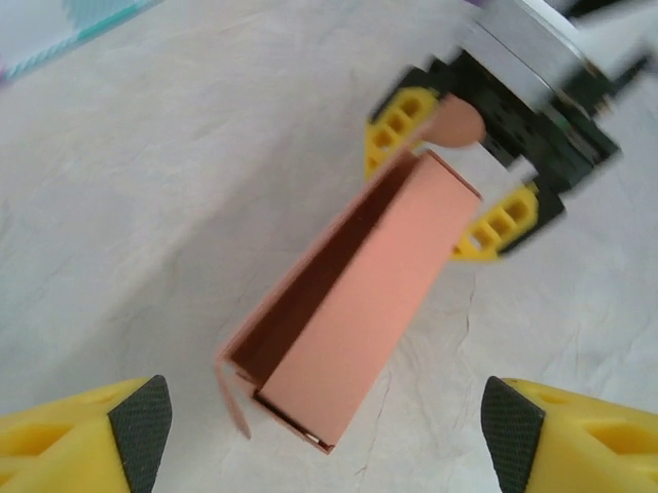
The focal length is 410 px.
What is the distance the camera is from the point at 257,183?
1.148ft

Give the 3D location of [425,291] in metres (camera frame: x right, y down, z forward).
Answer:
(0.048, 0.021, 0.191)

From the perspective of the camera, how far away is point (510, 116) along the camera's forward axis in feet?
0.683

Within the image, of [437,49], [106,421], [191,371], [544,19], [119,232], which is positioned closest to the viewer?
[106,421]

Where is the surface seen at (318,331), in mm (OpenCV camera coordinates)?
(-2, 35, 171)

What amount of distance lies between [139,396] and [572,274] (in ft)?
1.149

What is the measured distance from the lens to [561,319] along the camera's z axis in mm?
310

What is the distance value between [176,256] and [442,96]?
216mm

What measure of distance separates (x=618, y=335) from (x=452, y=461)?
0.171m

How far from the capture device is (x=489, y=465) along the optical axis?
251 millimetres

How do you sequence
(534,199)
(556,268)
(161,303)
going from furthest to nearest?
(556,268) > (161,303) > (534,199)

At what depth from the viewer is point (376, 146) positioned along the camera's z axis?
234 millimetres

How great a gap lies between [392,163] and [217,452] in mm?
197

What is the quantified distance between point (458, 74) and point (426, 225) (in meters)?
0.088

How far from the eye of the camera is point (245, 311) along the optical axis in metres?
0.288

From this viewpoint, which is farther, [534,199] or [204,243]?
[204,243]

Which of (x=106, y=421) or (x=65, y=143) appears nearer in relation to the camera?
(x=106, y=421)

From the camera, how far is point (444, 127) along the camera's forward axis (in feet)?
0.684

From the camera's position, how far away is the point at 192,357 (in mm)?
267

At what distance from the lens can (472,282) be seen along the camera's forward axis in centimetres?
31.9

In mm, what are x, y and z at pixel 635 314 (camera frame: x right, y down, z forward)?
(249, 53, 318)

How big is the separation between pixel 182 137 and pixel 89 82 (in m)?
0.122

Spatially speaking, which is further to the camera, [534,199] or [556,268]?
[556,268]
